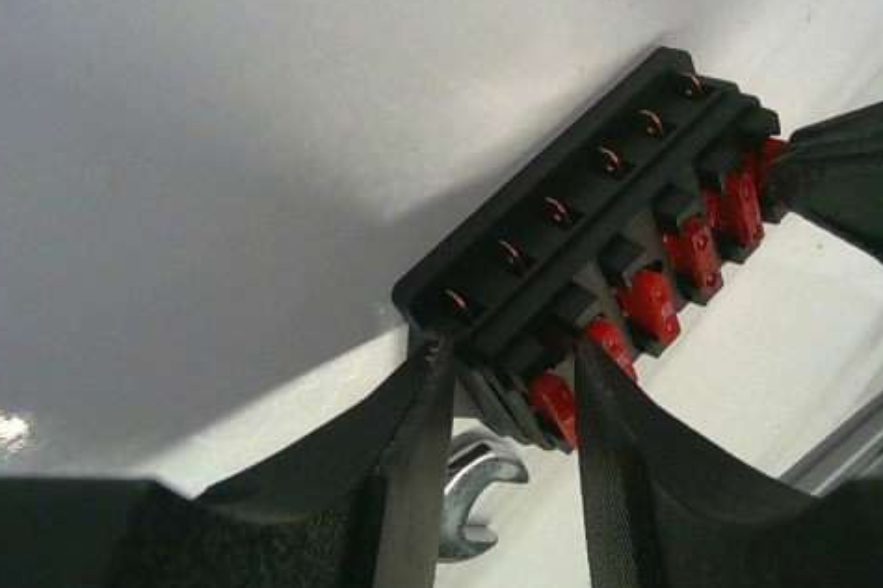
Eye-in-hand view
(1) Could you tell me how far to the left or right the tiny red fuse @ (553,397) is from the fingers? Answer in cm. Answer in JSON. Use signs: + is right.
Solution: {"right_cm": 1.4}
